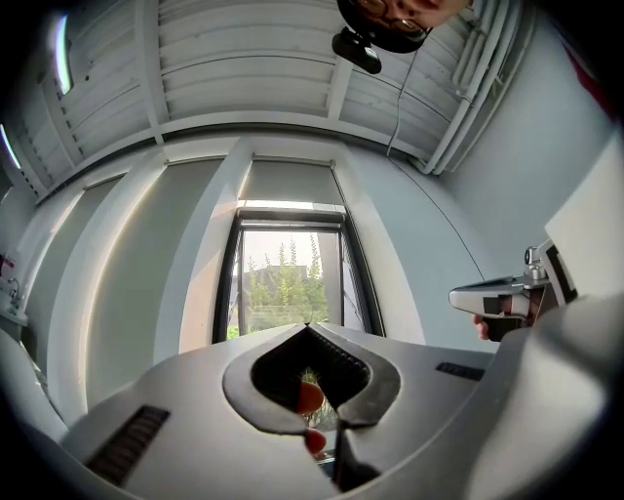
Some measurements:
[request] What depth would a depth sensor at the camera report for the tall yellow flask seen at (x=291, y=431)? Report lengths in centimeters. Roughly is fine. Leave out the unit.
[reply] no tall yellow flask in this image
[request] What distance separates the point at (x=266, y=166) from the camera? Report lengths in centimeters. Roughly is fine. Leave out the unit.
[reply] 115
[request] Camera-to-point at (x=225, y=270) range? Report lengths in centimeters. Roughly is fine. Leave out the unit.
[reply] 67
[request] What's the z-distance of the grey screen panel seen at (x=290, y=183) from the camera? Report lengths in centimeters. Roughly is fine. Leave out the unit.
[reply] 106
